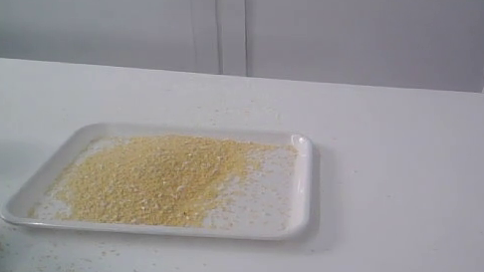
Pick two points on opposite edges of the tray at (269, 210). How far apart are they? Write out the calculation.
Actual size ≈ 26.8 cm
Edge pixels: (36, 173), (309, 188)
Size in the image = √((309 - 36)² + (188 - 173)²) = 273 px
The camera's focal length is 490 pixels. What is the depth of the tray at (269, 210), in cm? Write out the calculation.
Distance from the camera = focal length · actual size / size in the image = 490 · 26.8 / 273 = 48.1 cm
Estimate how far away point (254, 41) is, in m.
0.90
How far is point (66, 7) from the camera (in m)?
0.91
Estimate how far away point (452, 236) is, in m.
0.42
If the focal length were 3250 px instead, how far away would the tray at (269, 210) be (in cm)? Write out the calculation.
Distance from the camera = focal length · actual size / size in the image = 3250 · 26.8 / 273 = 319.0 cm
